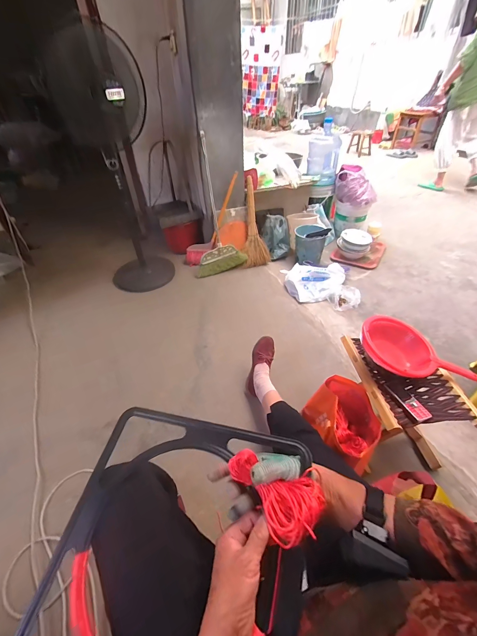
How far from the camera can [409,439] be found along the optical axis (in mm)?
950

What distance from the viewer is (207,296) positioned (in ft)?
5.328

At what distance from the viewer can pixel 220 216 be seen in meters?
1.846

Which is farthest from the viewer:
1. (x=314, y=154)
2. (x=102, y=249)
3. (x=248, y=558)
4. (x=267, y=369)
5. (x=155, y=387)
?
(x=102, y=249)

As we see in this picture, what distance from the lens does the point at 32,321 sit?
5.012 feet

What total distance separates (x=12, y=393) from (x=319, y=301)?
156.8 centimetres

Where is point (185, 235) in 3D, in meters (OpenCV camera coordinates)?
(-0.365, -0.567, 1.911)

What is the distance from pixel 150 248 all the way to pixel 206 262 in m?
0.384

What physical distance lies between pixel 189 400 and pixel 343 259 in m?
1.445

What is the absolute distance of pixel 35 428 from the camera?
1.087 meters

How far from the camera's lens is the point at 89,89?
109.3cm

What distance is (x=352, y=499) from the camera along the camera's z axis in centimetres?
39.1

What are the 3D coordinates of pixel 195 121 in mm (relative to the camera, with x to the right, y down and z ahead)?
(-234, -1062, 1497)

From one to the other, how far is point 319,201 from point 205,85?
1.172m

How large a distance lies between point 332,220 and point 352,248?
0.411 metres

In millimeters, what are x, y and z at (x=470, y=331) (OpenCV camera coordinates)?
(1136, 65, 1351)

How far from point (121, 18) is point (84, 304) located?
55.69 inches

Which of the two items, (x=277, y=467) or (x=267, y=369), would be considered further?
(x=267, y=369)

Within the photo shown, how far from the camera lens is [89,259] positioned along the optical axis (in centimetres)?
226.9

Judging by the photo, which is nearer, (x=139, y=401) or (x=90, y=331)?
(x=139, y=401)

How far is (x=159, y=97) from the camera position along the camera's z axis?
152.9 cm

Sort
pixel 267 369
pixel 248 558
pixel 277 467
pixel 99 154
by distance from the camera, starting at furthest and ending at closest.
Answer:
pixel 99 154 → pixel 267 369 → pixel 277 467 → pixel 248 558
